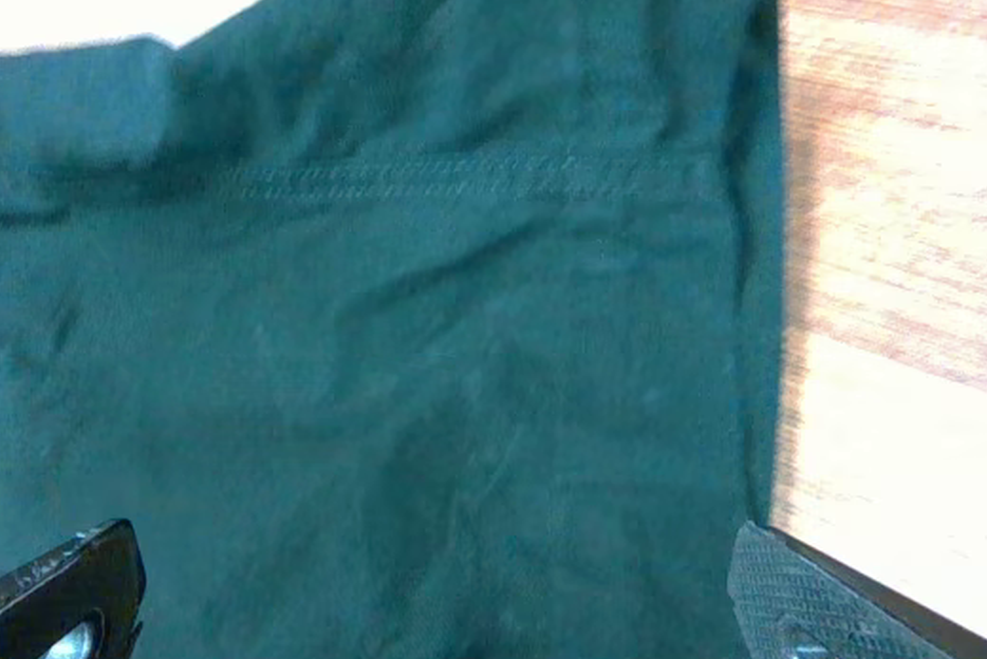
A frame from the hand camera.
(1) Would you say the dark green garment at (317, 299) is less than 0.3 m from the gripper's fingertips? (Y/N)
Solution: Y
